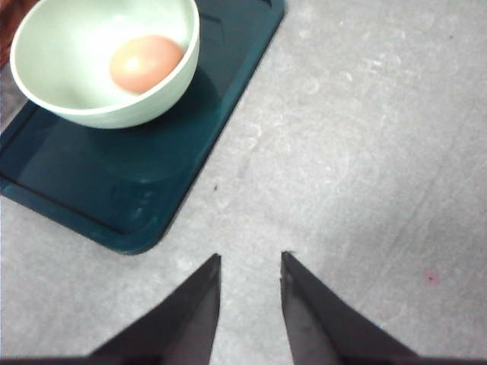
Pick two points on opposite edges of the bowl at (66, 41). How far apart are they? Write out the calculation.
Real size: about 11.7 cm
Opposite edges: (11, 64), (195, 64)
Apparent size = 195 - 11 = 184 px
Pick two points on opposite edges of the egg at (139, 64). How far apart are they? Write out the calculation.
Real size: about 5.1 cm
Opposite edges: (119, 85), (166, 38)
Apparent size = sqrt((166 - 119)^2 + (85 - 38)^2) = 66 px
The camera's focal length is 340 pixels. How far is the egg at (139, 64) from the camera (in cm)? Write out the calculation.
Depth = focal length * real size / apparent size = 340 * 5.1 / 66 = 26.3 cm
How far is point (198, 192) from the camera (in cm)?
25.9
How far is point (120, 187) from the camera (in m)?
0.260
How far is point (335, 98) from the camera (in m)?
0.280
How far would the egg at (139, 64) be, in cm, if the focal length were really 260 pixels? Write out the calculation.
Depth = focal length * real size / apparent size = 260 * 5.1 / 66 = 20.1 cm
